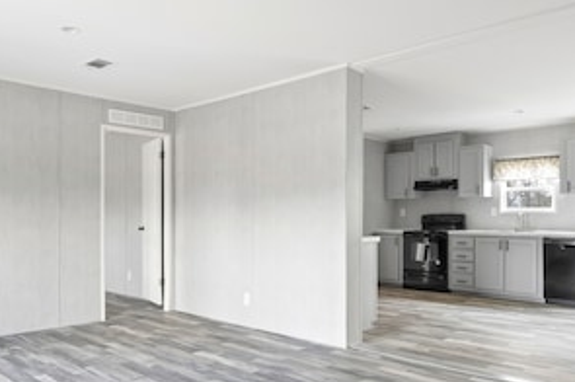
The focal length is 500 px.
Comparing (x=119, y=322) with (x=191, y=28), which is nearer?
(x=191, y=28)

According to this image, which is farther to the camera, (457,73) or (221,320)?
(221,320)

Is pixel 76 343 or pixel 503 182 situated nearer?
pixel 76 343

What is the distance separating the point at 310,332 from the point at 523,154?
187 inches

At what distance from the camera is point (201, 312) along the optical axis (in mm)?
5791

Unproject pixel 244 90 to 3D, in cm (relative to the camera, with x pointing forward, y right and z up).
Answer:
(544, -42, 104)

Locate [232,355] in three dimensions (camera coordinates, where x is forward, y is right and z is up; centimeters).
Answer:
(412, -44, -139)

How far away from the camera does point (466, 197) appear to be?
7969 mm

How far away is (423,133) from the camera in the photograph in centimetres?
817

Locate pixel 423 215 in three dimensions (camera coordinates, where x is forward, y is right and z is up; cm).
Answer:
(840, 237, -44)

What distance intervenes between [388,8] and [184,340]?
11.0 ft

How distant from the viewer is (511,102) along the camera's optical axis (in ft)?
19.0

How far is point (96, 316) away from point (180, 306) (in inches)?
37.5

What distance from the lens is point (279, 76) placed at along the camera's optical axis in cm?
492

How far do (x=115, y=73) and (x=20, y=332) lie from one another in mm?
2710

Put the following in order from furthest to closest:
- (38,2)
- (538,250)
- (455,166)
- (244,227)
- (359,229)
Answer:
(455,166) > (538,250) > (244,227) > (359,229) > (38,2)

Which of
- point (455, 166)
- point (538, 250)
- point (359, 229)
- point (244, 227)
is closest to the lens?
point (359, 229)

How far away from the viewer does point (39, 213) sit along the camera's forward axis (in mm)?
5310

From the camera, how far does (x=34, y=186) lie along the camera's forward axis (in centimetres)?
528

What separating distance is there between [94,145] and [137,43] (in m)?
2.00

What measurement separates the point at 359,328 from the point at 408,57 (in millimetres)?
2408

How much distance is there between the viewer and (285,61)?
14.6ft

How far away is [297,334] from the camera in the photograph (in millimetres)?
4698
